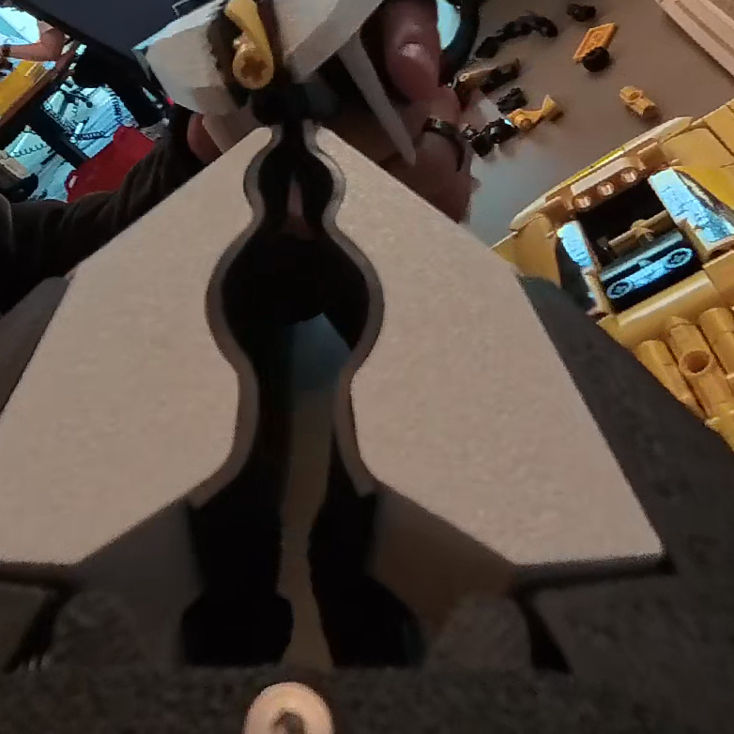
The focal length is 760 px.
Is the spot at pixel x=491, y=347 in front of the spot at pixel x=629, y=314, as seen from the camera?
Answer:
yes
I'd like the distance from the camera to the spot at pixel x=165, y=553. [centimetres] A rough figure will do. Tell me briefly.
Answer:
The depth is 7cm.
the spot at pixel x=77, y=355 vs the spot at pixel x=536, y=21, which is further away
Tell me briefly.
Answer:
My answer is the spot at pixel x=536, y=21.
